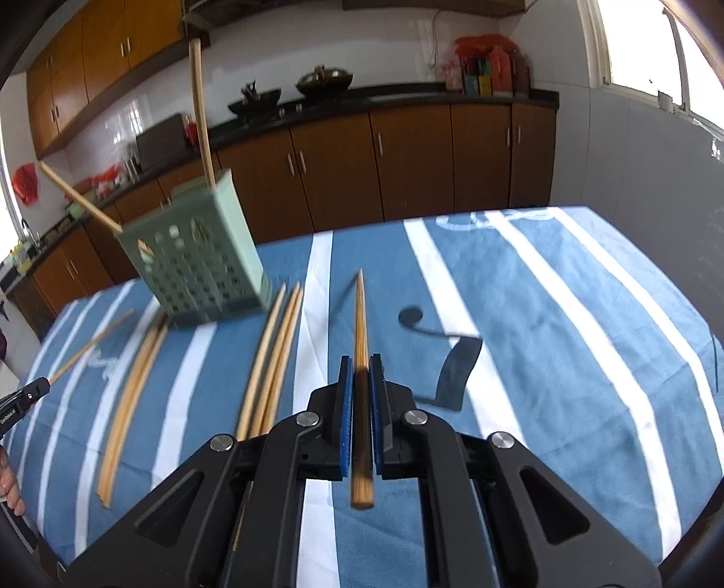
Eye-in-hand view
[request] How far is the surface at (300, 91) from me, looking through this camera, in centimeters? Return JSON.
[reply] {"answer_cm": 116.4}
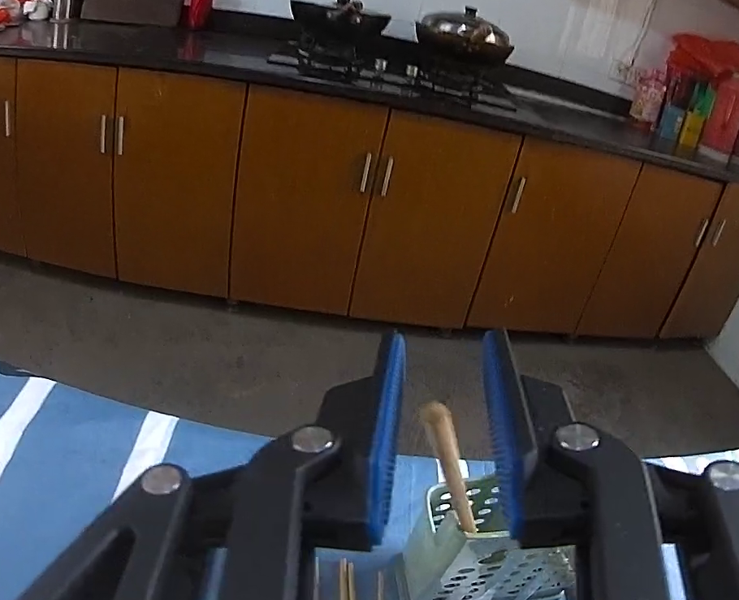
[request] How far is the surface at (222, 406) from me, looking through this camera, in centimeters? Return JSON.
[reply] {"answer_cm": 122.4}
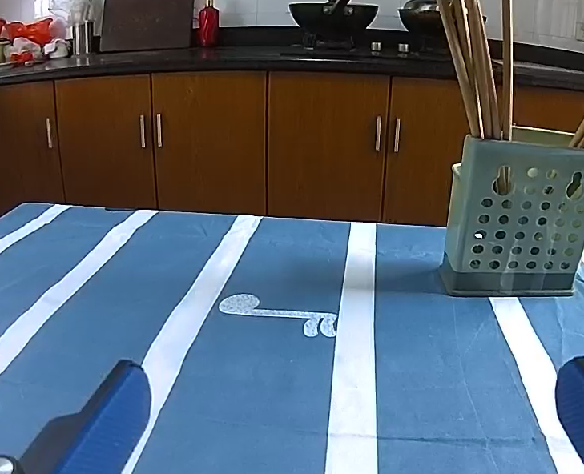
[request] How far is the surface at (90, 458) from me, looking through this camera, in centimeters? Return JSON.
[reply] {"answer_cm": 8.5}
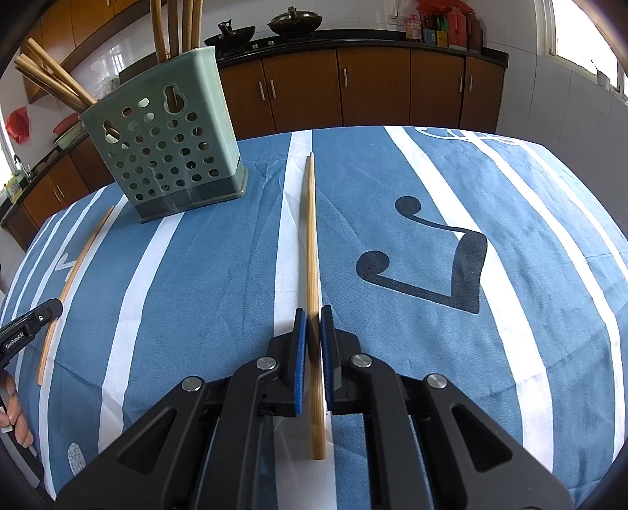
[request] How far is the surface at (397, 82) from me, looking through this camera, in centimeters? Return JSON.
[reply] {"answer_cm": 100.2}
